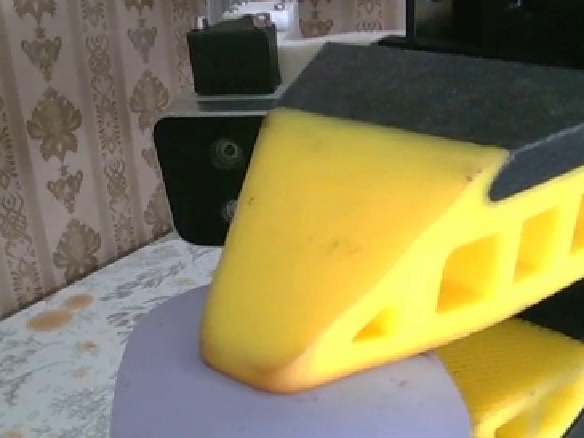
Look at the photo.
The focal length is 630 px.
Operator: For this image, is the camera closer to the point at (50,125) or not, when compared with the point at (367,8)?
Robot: Yes
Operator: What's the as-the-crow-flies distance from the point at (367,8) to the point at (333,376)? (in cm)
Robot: 72.5 centimetres
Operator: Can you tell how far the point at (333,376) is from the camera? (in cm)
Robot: 7.0 centimetres
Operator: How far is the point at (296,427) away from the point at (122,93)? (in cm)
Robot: 67.5 centimetres
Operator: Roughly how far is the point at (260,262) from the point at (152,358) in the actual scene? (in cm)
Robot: 1.8 centimetres
